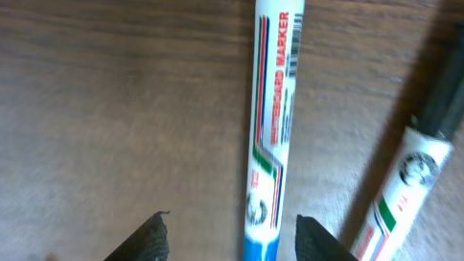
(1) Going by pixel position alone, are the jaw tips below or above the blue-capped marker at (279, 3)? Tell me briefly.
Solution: In the photo, the jaw tips are below the blue-capped marker at (279, 3).
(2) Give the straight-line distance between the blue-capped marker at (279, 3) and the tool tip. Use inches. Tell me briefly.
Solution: About 3 inches from the blue-capped marker at (279, 3).
